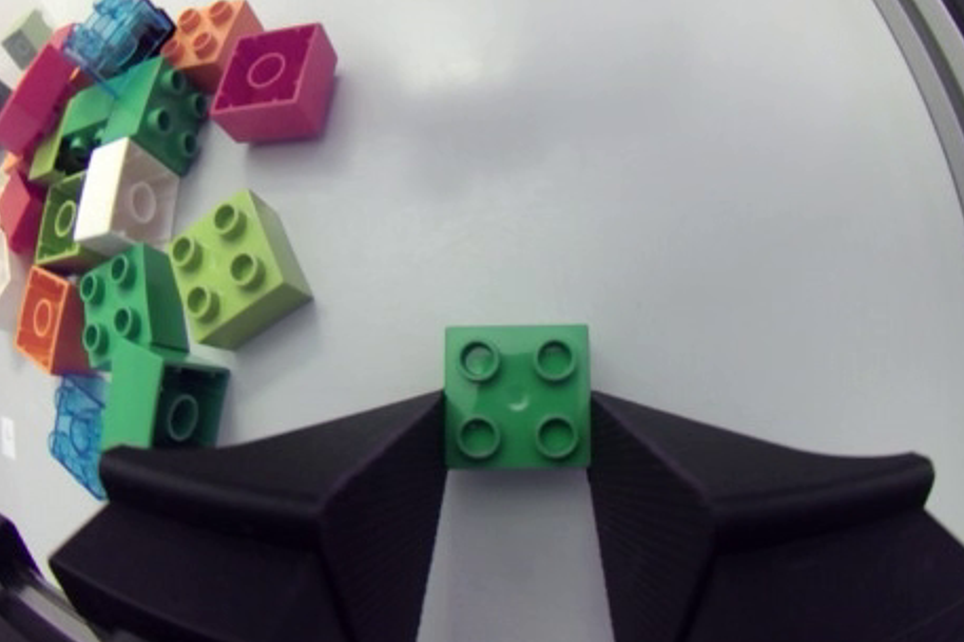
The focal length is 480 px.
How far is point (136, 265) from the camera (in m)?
0.11
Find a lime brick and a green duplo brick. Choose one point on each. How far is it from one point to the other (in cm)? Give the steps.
Lime brick: pixel (239, 267), depth: about 10.8 cm
Green duplo brick: pixel (517, 395), depth: about 10.1 cm
Gap across the image: about 7.7 cm
Depth gap = 10.8 - 10.1 = 0.7 cm
Straight-line distance = sqrt(gap across the image^2 + depth gap^2) = sqrt(7.7^2 + 0.7^2) = 7.7 cm
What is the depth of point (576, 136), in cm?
13.7
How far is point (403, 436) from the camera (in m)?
0.07
